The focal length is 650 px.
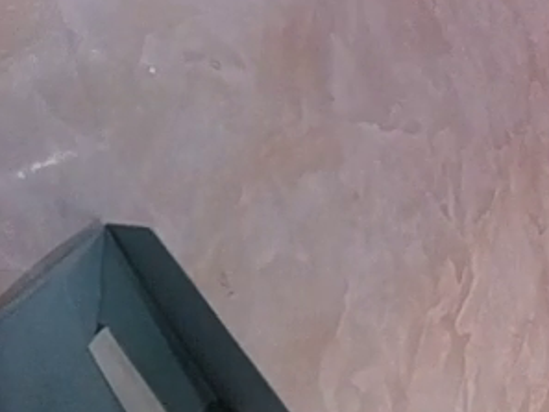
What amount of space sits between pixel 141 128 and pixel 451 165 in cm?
12.5

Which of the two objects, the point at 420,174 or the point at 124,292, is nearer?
the point at 124,292

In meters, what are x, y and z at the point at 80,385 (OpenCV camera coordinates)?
(-0.033, 0.031, 0.106)

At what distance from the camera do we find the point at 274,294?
0.146 metres

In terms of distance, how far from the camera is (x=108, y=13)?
0.127m

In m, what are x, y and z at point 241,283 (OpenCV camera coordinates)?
(-0.007, 0.017, 0.140)

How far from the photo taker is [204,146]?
0.457 feet

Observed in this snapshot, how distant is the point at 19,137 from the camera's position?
0.108 meters

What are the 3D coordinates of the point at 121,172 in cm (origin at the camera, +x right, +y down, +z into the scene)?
(-2.9, -0.6, 12.3)

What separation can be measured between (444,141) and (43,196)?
0.146m

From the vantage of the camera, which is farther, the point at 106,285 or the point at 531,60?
the point at 531,60

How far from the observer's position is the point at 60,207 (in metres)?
0.112

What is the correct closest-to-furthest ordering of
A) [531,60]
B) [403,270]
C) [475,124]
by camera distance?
[403,270] < [475,124] < [531,60]

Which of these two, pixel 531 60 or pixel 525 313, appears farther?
pixel 531 60

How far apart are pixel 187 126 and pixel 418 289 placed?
0.090 meters

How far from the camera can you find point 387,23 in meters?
0.205

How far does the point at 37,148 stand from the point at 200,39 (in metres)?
0.050

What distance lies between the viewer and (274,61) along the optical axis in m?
0.161

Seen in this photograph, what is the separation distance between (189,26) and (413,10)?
0.351 ft

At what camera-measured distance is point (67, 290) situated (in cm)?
10.7

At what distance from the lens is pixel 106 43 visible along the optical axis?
0.125m

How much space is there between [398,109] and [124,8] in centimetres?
9.8

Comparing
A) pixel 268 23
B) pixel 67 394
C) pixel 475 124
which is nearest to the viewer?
pixel 67 394
